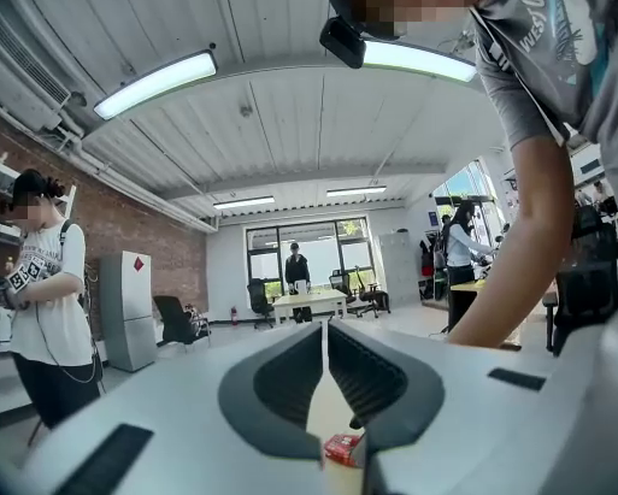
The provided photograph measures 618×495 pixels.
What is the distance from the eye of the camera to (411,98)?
1.557 metres

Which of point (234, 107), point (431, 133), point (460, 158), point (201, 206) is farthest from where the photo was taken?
point (201, 206)

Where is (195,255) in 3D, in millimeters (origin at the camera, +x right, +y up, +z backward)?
(-2960, -259, -4420)

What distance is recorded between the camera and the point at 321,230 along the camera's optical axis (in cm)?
479.3

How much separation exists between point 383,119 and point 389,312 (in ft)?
12.311

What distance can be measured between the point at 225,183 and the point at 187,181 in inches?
27.16

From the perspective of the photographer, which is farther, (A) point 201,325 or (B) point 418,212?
(B) point 418,212

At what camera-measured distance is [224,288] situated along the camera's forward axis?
4732mm

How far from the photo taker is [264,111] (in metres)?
1.748

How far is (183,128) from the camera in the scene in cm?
175.4

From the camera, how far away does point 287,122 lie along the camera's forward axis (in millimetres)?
1961

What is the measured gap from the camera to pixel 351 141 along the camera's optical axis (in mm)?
2400

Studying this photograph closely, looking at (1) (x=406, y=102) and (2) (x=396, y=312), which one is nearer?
(1) (x=406, y=102)

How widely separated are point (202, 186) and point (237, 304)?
3086 millimetres

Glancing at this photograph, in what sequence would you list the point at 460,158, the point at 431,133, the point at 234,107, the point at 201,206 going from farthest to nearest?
the point at 201,206 > the point at 460,158 > the point at 431,133 > the point at 234,107

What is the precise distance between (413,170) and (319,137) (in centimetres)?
204.7

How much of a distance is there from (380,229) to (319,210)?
1.686m

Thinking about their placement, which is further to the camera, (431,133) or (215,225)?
(215,225)

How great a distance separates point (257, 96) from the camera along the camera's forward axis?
153.7 centimetres

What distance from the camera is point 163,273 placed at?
3181 millimetres

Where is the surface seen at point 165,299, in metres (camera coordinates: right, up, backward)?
(-1.755, -0.658, -1.925)

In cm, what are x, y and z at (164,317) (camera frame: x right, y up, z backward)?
(-186.3, -92.5, -198.7)

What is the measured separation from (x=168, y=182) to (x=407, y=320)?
5.094 metres
